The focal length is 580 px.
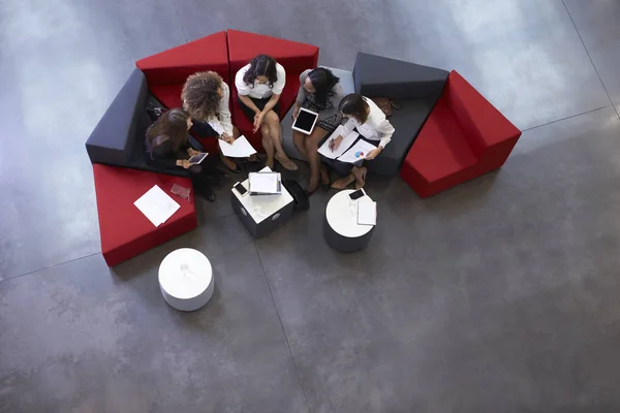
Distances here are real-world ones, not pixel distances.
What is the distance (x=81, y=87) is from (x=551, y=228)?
4533mm

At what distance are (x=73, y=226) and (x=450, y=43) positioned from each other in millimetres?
4080

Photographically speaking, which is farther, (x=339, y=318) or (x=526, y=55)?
(x=526, y=55)

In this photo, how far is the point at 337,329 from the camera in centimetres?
471

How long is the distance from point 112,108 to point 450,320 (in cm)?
326

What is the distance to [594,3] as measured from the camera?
636cm

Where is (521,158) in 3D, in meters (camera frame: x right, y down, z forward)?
(2.01, -0.46, 5.51)

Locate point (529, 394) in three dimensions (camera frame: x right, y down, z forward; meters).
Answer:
(1.74, 1.49, 4.59)

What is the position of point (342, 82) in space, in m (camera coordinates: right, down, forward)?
(0.29, -1.13, 5.25)

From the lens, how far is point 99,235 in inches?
193

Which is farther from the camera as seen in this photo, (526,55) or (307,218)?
(526,55)

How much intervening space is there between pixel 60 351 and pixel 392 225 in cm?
289

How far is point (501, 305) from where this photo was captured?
16.0 feet

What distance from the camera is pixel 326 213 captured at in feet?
15.6

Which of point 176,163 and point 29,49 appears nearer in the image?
point 176,163

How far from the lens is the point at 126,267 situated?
4.79 meters

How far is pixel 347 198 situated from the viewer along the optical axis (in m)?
4.79

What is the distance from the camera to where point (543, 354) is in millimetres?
4730

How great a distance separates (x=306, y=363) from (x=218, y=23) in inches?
137

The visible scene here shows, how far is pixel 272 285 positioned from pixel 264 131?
131 cm

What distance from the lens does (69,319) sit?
4.59 meters
